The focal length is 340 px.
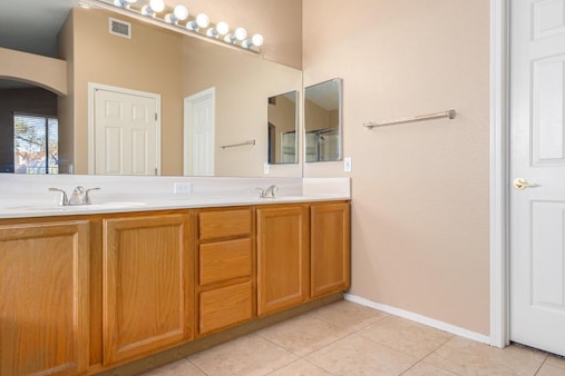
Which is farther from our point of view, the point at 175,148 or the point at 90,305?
the point at 175,148

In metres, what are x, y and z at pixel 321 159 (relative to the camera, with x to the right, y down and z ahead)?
(0.33, -0.24, 2.85)

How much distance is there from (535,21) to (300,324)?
7.32 ft

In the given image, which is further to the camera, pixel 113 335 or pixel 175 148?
pixel 175 148

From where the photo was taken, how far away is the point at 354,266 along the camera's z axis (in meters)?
2.64

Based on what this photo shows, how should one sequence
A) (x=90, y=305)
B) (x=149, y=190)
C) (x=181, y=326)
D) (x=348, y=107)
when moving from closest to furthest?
(x=90, y=305) → (x=181, y=326) → (x=149, y=190) → (x=348, y=107)

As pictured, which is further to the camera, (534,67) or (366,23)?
(366,23)

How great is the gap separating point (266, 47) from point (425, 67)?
1.26 m

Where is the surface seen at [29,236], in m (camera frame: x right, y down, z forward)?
(-0.95, 0.18, 1.33)

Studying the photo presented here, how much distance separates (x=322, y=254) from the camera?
245 cm

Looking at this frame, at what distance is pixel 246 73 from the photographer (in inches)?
106

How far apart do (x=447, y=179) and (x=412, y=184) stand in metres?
0.23

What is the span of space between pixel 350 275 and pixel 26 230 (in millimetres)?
2075

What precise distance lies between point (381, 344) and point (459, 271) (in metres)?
0.63

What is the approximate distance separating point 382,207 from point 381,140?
48 centimetres

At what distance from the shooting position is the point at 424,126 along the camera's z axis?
2.17m

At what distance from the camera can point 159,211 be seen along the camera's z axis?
5.48 ft

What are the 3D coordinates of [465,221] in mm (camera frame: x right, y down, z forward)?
(1080, 200, 1995)

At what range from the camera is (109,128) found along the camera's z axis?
6.57 ft

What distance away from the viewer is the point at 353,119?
2604mm

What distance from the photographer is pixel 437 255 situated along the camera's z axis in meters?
2.12

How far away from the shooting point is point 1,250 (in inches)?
50.1

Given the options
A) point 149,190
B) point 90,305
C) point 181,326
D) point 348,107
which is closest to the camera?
point 90,305
